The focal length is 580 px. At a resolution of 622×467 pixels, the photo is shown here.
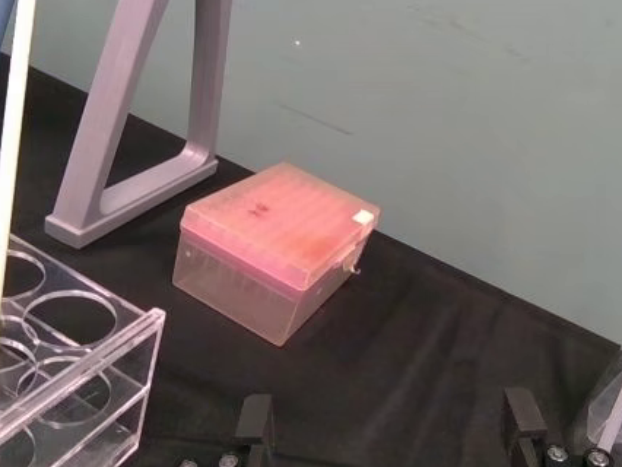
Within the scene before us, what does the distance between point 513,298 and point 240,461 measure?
1.172 feet

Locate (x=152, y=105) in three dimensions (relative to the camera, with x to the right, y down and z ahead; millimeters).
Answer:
(-233, -189, 860)

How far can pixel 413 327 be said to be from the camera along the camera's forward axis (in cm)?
38.7

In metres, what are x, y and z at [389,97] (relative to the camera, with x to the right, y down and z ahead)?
(0.100, -0.175, 0.723)

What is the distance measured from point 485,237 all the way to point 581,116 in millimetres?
194

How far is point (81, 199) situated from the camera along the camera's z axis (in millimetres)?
348

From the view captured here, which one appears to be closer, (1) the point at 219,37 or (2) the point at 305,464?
(2) the point at 305,464

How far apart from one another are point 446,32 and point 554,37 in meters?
0.12

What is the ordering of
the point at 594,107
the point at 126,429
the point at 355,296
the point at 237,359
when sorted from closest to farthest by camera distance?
1. the point at 126,429
2. the point at 237,359
3. the point at 355,296
4. the point at 594,107

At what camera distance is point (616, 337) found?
731 mm

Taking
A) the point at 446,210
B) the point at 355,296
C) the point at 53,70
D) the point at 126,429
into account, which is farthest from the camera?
the point at 53,70

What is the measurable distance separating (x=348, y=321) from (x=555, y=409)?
142 mm

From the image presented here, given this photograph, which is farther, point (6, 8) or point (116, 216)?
point (116, 216)

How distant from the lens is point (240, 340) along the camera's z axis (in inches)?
13.02

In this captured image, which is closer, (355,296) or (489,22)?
(355,296)

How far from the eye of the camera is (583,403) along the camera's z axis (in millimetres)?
369

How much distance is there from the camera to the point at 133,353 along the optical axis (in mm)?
227

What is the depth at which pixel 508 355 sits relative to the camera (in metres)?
0.39

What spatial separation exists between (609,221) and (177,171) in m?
0.52

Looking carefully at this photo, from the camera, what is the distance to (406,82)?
27.84 inches

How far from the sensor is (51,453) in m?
0.21

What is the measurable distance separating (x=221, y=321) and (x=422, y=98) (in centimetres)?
46.9

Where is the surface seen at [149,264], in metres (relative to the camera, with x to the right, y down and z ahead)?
(-0.099, 0.019, 0.367)
